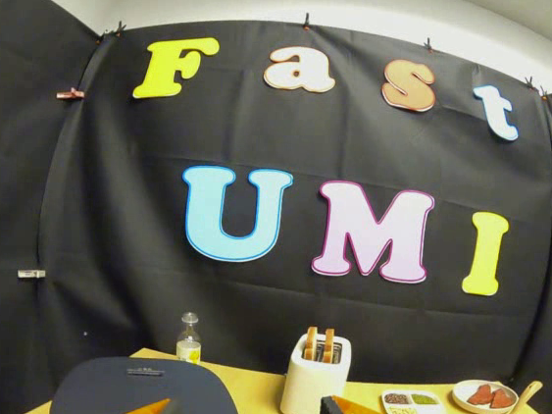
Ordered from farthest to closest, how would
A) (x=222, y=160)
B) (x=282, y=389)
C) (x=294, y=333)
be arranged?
(x=222, y=160) → (x=294, y=333) → (x=282, y=389)

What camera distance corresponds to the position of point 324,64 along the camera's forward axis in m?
0.976

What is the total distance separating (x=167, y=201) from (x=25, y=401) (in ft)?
3.045

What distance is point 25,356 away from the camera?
0.655 meters

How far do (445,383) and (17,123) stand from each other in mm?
1607

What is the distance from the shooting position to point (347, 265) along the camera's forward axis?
818 mm

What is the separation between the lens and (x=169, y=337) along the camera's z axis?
0.809 m

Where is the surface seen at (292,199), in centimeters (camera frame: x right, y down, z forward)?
(4.6, -2.4, 86.5)

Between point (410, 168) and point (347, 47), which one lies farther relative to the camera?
point (347, 47)

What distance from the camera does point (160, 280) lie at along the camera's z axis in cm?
84.4

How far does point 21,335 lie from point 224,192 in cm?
84.9

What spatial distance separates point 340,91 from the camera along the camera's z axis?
0.947 metres

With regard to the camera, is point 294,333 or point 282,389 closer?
point 282,389

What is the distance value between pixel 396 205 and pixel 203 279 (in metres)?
0.584

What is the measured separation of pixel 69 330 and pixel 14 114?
844mm

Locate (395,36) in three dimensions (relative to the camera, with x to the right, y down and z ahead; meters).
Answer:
(0.474, -0.792, 1.009)

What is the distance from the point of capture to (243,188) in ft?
2.939

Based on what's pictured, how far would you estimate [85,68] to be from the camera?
1.025 meters

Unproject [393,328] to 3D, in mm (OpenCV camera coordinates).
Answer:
(319, 349, 727)

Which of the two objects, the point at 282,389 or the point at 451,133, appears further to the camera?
the point at 451,133

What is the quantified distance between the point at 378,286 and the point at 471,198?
41.7 centimetres

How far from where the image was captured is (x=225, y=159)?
0.917 metres

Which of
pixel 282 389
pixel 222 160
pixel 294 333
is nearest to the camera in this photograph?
pixel 282 389
